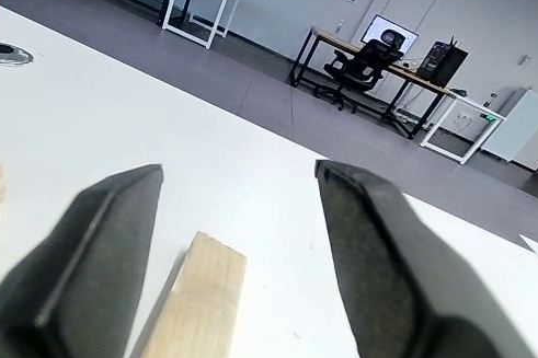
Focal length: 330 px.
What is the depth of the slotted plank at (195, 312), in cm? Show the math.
Actual size ~ 3.2 cm
Opposite edges: (167, 300), (232, 328)
Size in pixels = sqrt((232 - 167)**2 + (328 - 300)**2) = 71 px
Depth = focal length * actual size / size in pixels = 330 * 3.2 / 71 = 14.9 cm
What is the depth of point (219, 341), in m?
0.142
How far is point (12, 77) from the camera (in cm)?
28.8
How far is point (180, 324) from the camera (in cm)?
14.1
